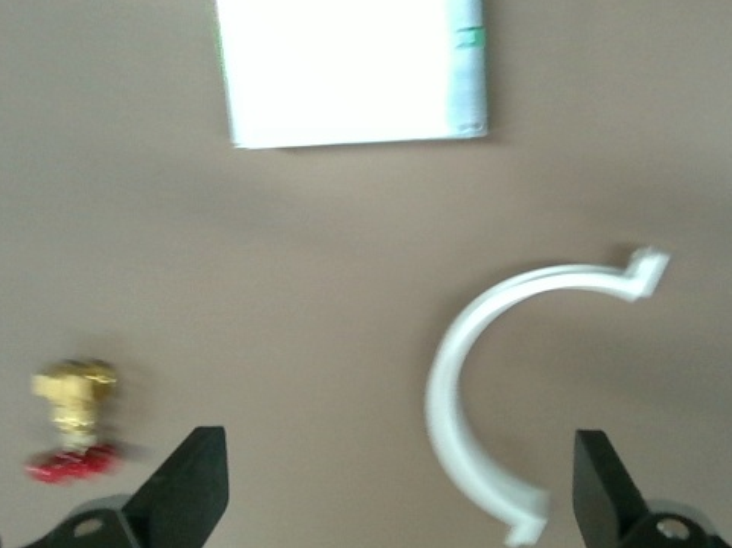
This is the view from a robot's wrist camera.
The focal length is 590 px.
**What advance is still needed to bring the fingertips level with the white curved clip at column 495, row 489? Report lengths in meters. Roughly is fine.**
Estimated 0.19 m.

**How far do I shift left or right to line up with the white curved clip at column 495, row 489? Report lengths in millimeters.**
Roughly 46 mm right.

